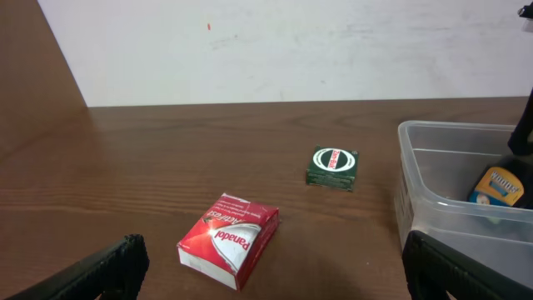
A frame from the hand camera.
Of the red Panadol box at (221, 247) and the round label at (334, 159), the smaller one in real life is the round label.
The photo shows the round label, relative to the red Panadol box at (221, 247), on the right.
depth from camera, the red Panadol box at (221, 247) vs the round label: closer
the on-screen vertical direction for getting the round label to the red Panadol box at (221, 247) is down
